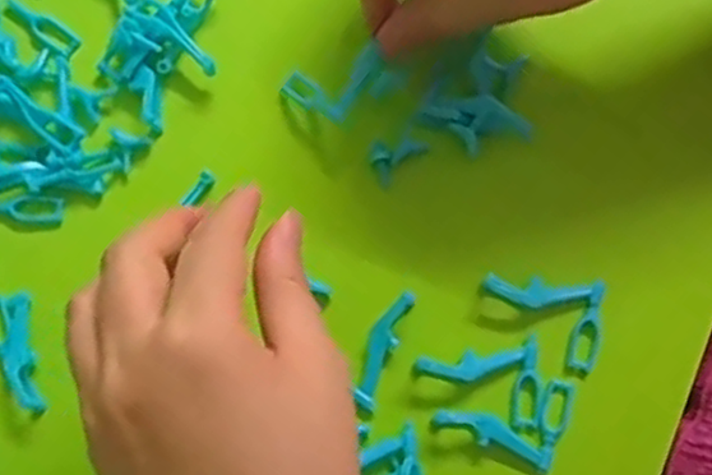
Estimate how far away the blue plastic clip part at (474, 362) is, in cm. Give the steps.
Endpoints: (414, 375), (537, 354)
Physical size: about 5.2 cm
Size in pixels = sqrt((537 - 414)^2 + (375 - 354)^2) = 125 px
Focal length: about 860 px
Depth = focal length * physical size / size in pixels = 860 * 5.2 / 125 = 35.8 cm
